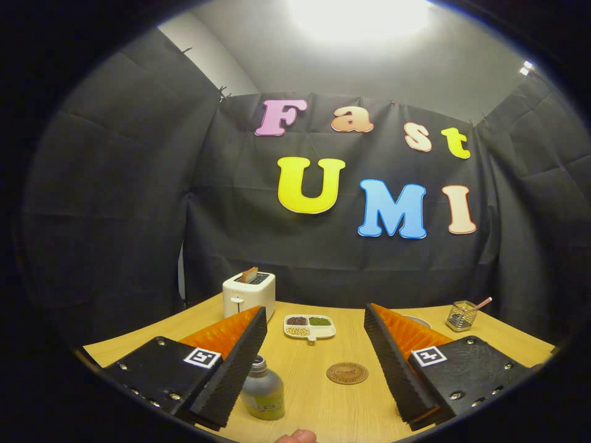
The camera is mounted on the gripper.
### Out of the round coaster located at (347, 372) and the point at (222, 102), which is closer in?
the round coaster located at (347, 372)

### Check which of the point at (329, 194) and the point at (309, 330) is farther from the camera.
The point at (329, 194), it's more distant.

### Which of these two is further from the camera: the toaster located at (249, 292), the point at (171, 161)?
It's the point at (171, 161).

